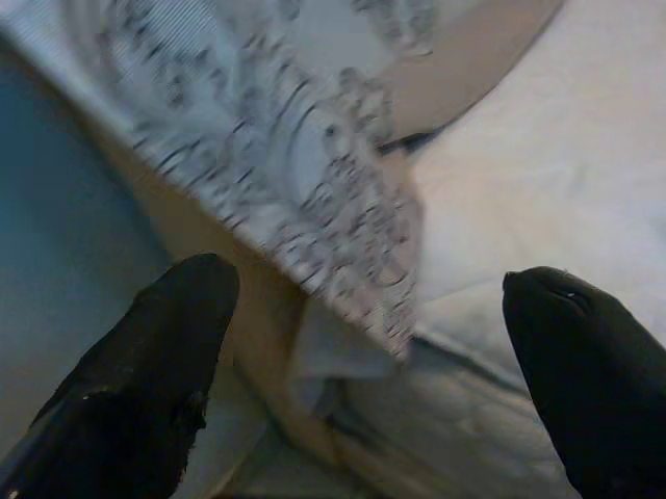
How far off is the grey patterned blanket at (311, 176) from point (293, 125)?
27 millimetres
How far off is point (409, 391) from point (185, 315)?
377 millimetres
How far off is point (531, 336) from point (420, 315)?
262 millimetres
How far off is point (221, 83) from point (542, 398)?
172 millimetres
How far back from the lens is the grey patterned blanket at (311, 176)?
Its depth is about 228 millimetres.
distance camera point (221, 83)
It's 189 millimetres away.
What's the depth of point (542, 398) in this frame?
83 millimetres from the camera.
